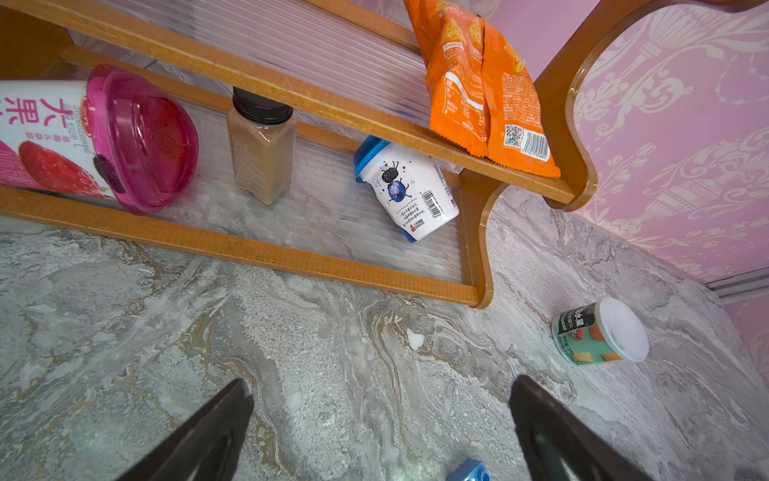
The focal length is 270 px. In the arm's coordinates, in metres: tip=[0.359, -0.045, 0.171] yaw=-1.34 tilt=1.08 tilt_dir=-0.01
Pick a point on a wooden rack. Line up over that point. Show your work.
Wooden rack: at (474, 191)
Spot straight below the gripper: (303, 405)
Gap right in the image ~ 0.181 m
Gap up in the image ~ 0.232 m
Image right, in the arm's axes = (cos(yaw), sin(yaw)) = (cos(-1.34), sin(-1.34)) = (0.229, -0.973)
Image up, in the arm's axes = (-sin(yaw), cos(yaw)) = (0.973, 0.229)
Move = gap right * image right + gap up * image up = 0.181 * (0.229, -0.973) + 0.232 * (0.973, 0.229) = (0.267, -0.123) m
New position = tip + move = (0.359, -0.045) + (0.267, -0.123) = (0.626, -0.168) m
Length of the move = sqrt(0.267**2 + (-0.123)**2) = 0.294 m
Lined up to begin with (within 0.02 m)? 0.294 >= 0.02, so no
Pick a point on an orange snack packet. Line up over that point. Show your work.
Orange snack packet: at (447, 29)
Spot straight below the gripper: (303, 405)
Gap right in the image ~ 0.034 m
Gap up in the image ~ 0.207 m
Image right, in the arm's axes = (cos(yaw), sin(yaw)) = (cos(-1.34), sin(-1.34)) = (0.229, -0.973)
Image up, in the arm's axes = (-sin(yaw), cos(yaw)) = (0.973, 0.229)
Move = gap right * image right + gap up * image up = 0.034 * (0.229, -0.973) + 0.207 * (0.973, 0.229) = (0.209, 0.014) m
New position = tip + move = (0.359, -0.045) + (0.209, 0.014) = (0.568, -0.031) m
Length of the move = sqrt(0.209**2 + 0.014**2) = 0.209 m
Lined up to begin with (within 0.02 m)? 0.209 >= 0.02, so no
